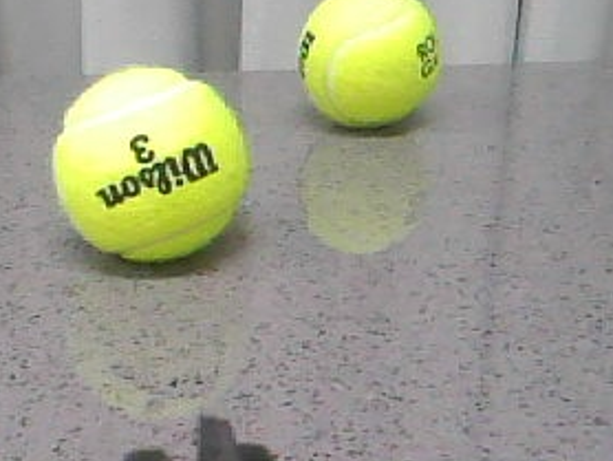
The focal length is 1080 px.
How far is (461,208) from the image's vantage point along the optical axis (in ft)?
1.470

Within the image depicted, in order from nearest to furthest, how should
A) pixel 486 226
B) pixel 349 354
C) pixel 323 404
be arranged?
1. pixel 323 404
2. pixel 349 354
3. pixel 486 226

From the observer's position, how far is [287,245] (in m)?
0.411

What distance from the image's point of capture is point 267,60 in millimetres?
667

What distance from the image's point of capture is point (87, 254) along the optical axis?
405 mm

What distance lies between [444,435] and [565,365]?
0.055 metres

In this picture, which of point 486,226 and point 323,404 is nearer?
point 323,404

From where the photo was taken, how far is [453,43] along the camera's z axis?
0.675 m

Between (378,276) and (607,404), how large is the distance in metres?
0.103

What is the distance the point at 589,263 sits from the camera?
396 millimetres

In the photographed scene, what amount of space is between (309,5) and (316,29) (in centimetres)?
12.9

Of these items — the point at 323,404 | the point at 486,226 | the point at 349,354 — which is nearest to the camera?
the point at 323,404

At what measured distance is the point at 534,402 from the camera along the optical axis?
307mm

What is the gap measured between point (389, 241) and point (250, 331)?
0.296 ft

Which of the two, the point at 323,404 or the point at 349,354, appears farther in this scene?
the point at 349,354

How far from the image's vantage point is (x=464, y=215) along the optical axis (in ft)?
1.453

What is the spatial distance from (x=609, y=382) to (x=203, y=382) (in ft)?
0.379

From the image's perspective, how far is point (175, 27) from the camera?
656 mm

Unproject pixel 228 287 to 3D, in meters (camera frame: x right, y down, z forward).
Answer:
(-0.027, 0.020, 0.378)

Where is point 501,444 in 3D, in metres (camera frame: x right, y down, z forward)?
(0.050, 0.056, 0.287)

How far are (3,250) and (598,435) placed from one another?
0.231m

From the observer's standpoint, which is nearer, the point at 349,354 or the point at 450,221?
the point at 349,354

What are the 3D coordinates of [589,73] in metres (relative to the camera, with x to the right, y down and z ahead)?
(0.161, -0.089, 0.649)
